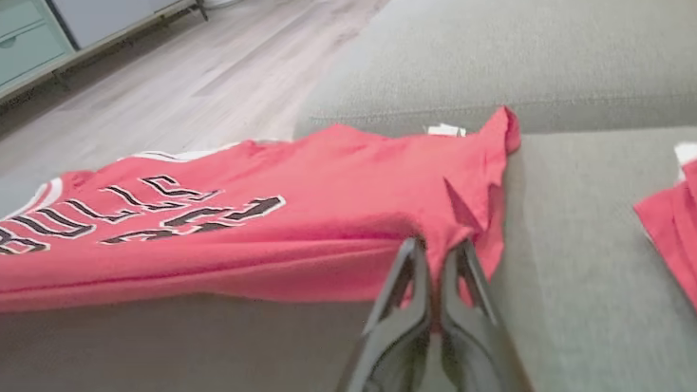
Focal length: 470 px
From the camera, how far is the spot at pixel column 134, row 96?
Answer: 82.6 inches
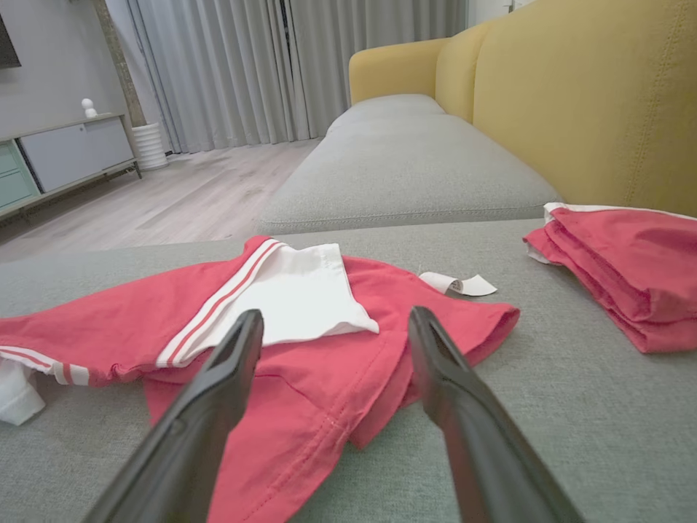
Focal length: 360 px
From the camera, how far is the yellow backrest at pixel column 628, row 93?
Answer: 19.8 inches
